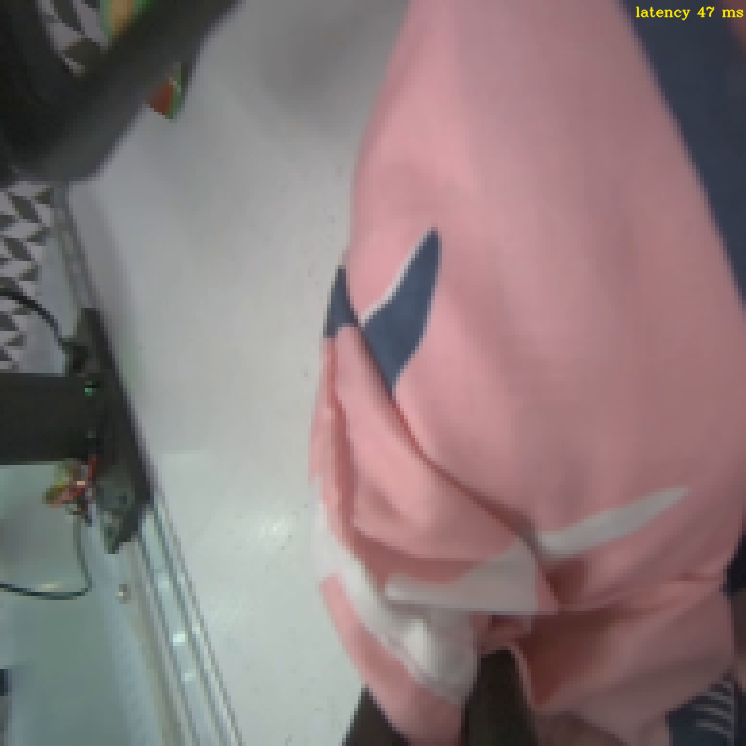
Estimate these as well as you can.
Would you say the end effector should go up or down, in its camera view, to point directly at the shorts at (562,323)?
Up, as the camera sees it.
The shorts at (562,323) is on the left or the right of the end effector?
The shorts at (562,323)? right.
